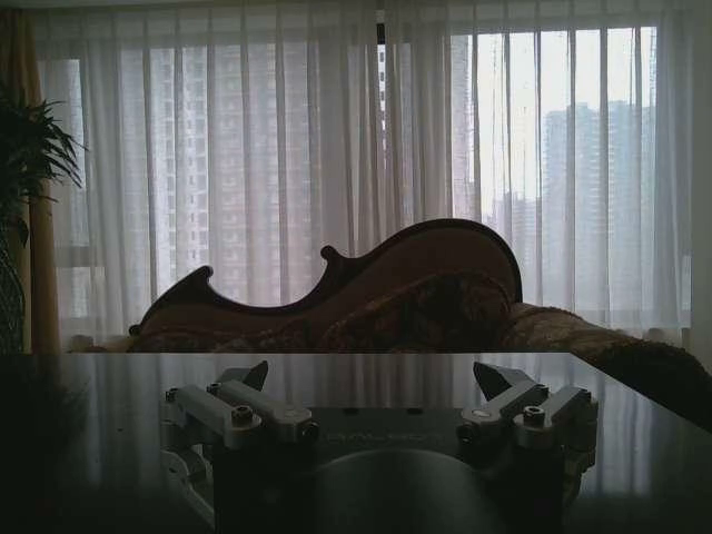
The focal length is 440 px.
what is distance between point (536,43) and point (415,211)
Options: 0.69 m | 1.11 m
1.11 m

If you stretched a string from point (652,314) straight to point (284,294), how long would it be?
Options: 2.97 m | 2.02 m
2.02 m

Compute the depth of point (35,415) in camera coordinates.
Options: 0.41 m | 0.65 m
0.41 m

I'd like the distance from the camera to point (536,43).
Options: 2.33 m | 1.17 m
2.33 m

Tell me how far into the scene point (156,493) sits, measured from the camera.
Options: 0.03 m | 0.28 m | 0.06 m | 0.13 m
0.28 m

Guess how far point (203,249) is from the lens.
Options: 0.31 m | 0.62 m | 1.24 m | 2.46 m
2.46 m

